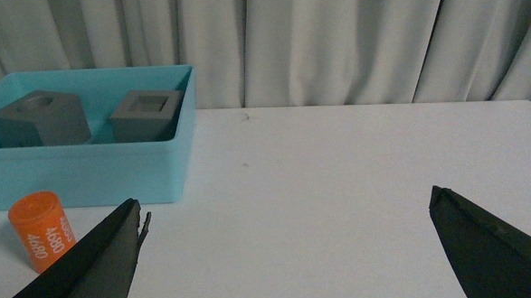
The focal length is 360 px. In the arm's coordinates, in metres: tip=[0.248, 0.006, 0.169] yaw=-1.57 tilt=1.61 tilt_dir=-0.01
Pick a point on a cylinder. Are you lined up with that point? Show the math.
Cylinder: pixel (41, 229)
Going straight down, the gripper lands: below the image
Offset right in the image ≈ -0.212 m
Offset up in the image ≈ 0.184 m
Image right, in the arm's axes = (cos(yaw), sin(yaw)) = (cos(-1.57), sin(-1.57)) = (0.001, -1.000)
Image up, in the arm's axes = (-sin(yaw), cos(yaw)) = (1.000, 0.001)
Move = offset right × image right + offset up × image up = -0.212 × (0.001, -1.000) + 0.184 × (1.000, 0.001) = (0.184, 0.212) m
Target = tip + move = (0.248, 0.006) + (0.184, 0.212) = (0.432, 0.218) m
Length of the move = √(0.184² + 0.212²) = 0.281 m
Lined up (within 0.02 m)? 0.281 ≥ 0.02, so no
